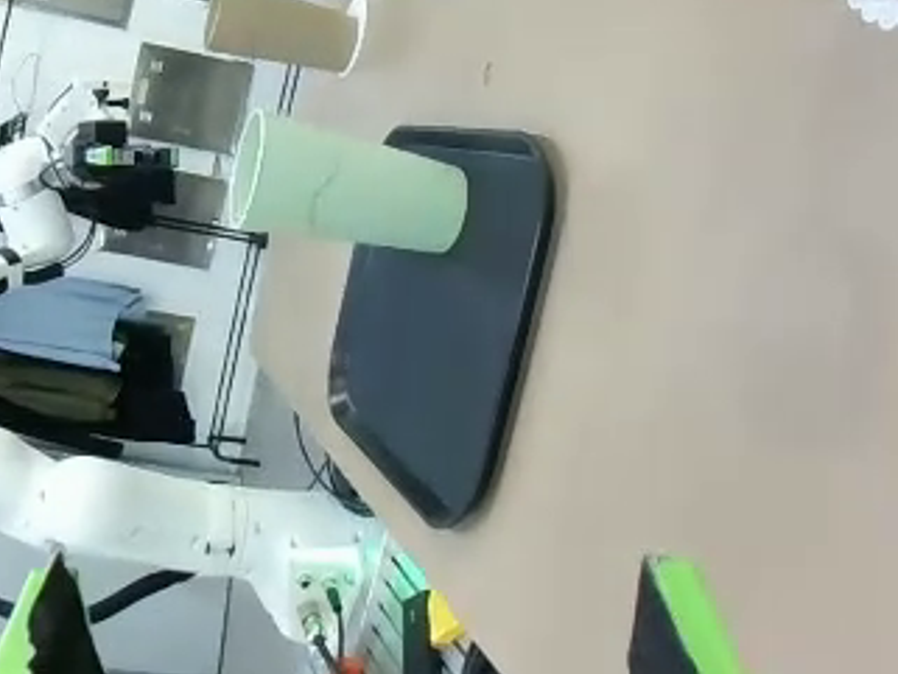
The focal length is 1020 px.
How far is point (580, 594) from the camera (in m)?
0.505
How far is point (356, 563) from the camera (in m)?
1.145
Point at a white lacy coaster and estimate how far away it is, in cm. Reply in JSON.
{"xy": [891, 12], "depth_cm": 35.6}
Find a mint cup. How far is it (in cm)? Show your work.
Pixel: (309, 180)
Opposite edges: (342, 238), (357, 141)
Size in pixels = sqrt((357 - 342)^2 + (238 - 141)^2) = 98 px
Real size: about 6.7 cm
Distance from the camera = focal length * real size / size in pixels = 1020 * 6.7 / 98 = 69.7 cm
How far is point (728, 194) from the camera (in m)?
0.446
